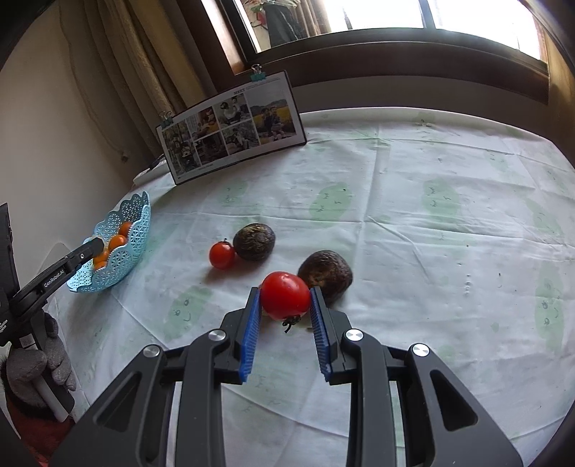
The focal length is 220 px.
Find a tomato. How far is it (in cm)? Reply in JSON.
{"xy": [222, 253], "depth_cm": 20.5}
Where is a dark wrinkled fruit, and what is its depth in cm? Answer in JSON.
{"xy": [324, 268], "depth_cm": 15.4}
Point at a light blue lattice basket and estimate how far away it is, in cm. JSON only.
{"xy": [134, 209], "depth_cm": 34.9}
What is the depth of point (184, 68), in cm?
58.7
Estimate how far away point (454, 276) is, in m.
0.132
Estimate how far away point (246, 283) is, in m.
0.195
